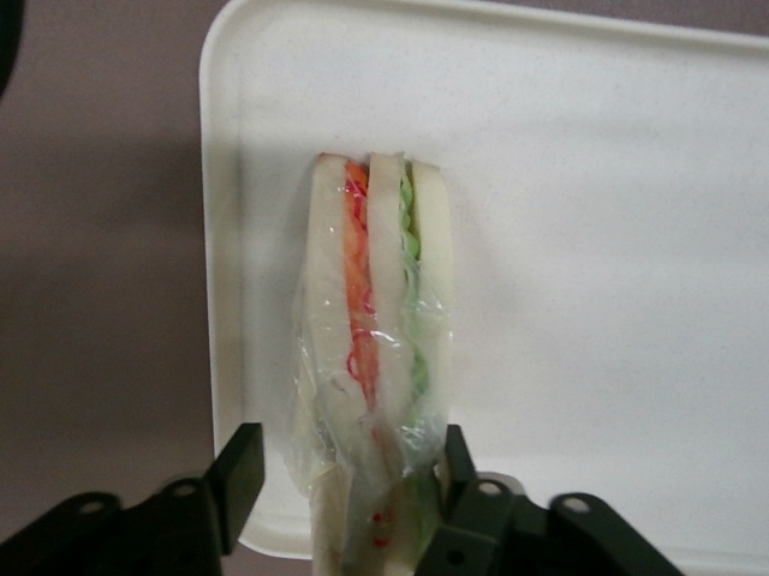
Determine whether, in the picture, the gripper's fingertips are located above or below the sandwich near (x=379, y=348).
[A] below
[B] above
[A] below
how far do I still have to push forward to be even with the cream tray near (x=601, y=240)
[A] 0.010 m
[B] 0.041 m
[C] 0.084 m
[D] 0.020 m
[B] 0.041 m
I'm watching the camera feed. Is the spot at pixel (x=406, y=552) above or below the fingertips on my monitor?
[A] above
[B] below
[B] below
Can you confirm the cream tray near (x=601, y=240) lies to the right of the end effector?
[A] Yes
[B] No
[A] Yes
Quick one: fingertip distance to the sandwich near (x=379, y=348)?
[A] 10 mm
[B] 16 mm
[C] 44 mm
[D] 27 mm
[C] 44 mm
